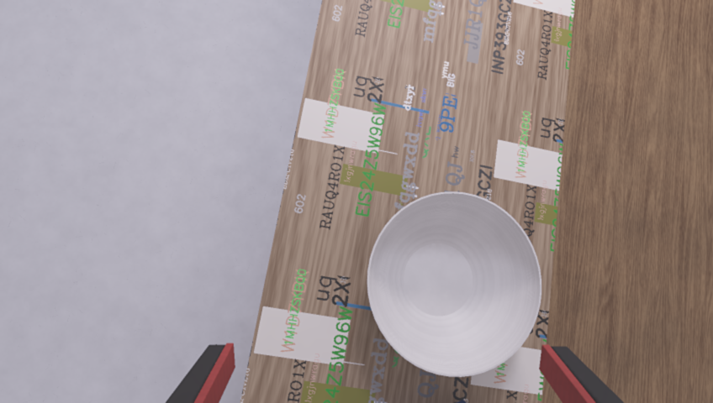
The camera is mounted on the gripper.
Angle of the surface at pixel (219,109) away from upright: 90°
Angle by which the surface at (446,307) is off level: 0°
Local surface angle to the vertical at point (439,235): 58°
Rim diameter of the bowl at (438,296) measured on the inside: 15.8 centimetres
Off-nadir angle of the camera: 12°
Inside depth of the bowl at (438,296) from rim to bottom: 4.9 centimetres
